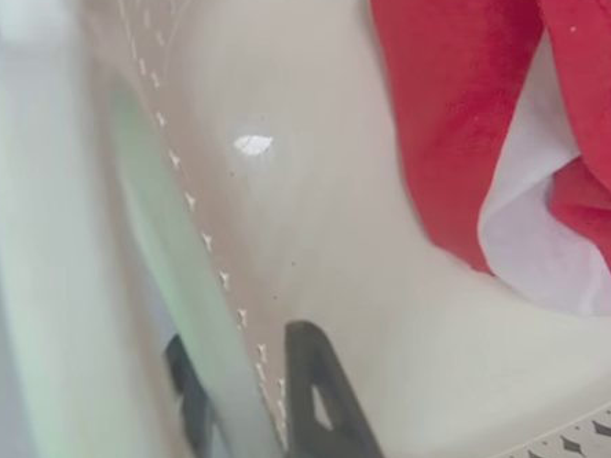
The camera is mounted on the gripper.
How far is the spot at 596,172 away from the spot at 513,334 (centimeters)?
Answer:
Close to 7.6 centimeters.
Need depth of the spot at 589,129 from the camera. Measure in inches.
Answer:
The depth is 8.3 inches.
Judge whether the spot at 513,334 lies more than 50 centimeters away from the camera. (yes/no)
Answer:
No
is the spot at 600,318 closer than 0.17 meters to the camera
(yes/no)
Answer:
No
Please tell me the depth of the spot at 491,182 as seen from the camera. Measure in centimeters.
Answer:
Somewhere near 23.1 centimeters.
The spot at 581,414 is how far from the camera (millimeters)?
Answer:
I'd say 265 millimeters.
